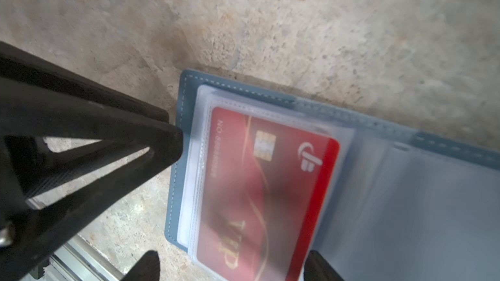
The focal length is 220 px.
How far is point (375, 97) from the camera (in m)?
0.085
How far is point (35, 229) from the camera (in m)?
0.075
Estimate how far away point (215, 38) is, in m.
0.106
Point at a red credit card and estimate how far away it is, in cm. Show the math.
Pixel: (270, 162)
Edges: (202, 197), (315, 227)
Size in pixels = √((315 - 202)² + (227 - 197)²) = 117 px
True size ≈ 5.4 cm
Distance = focal length · true size / size in pixels = 220 · 5.4 / 117 = 10.2 cm
